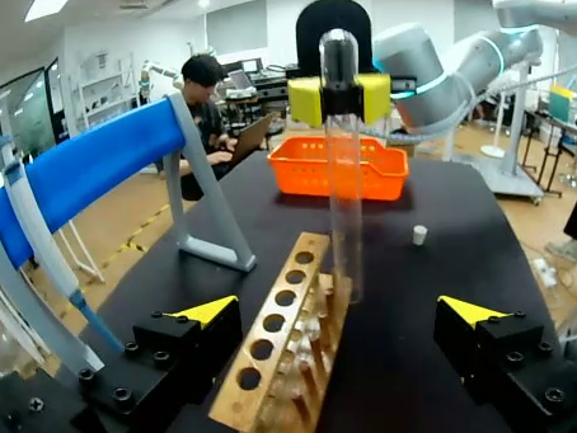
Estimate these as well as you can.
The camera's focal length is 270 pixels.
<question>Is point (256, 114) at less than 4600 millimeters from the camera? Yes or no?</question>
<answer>Yes.</answer>
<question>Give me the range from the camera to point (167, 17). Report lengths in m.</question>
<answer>3.974 meters.</answer>
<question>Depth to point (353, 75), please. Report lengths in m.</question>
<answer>0.121 meters.</answer>
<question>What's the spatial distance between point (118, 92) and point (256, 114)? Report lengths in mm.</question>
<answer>2789 millimeters.</answer>
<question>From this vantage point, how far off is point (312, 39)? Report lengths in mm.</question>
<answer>195 millimeters.</answer>
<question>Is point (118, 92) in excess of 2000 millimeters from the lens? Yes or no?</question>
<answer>Yes.</answer>
